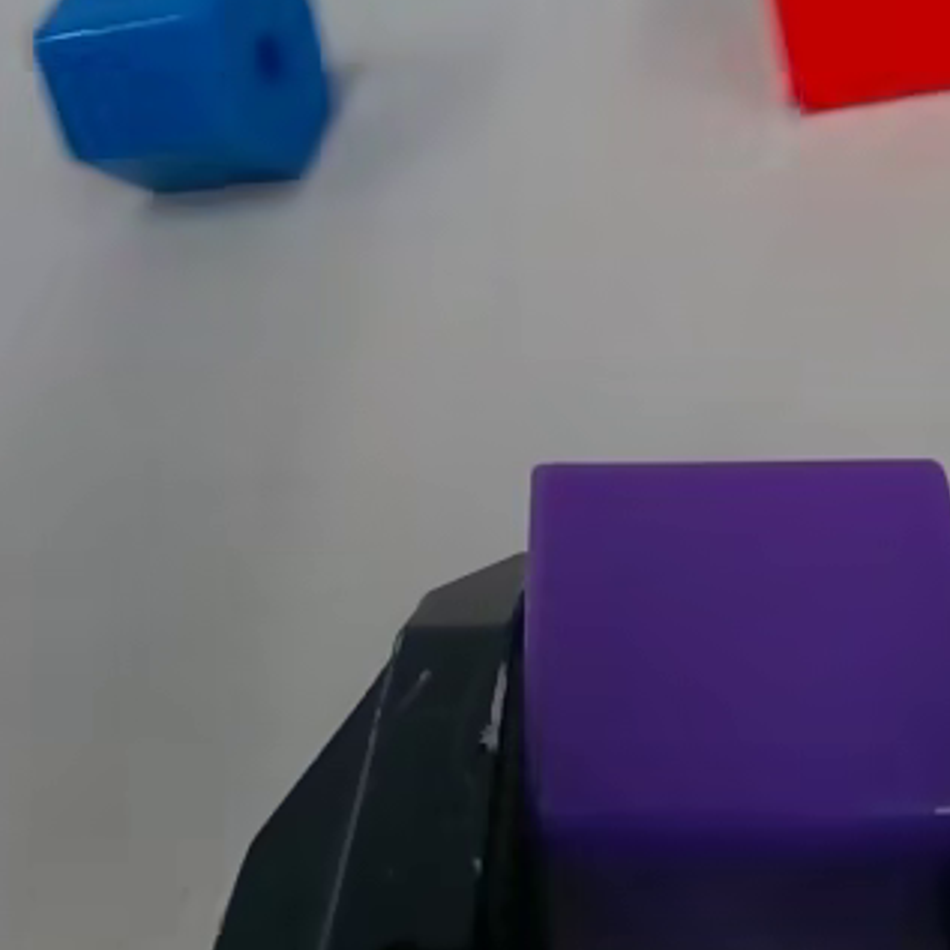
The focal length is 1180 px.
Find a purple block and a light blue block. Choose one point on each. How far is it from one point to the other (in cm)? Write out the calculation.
Purple block: pixel (771, 765), depth ≈ 6.7 cm
Light blue block: pixel (178, 61), depth ≈ 15.6 cm
Gap across the image ≈ 9.9 cm
Depth gap = 15.6 - 6.7 = 8.9 cm
Straight-line distance = sqrt(gap across the image^2 + depth gap^2) = sqrt(9.9^2 + 8.9^2) = 13.3 cm
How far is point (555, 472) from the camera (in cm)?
7.9
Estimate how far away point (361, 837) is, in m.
0.061
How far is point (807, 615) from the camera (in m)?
0.073
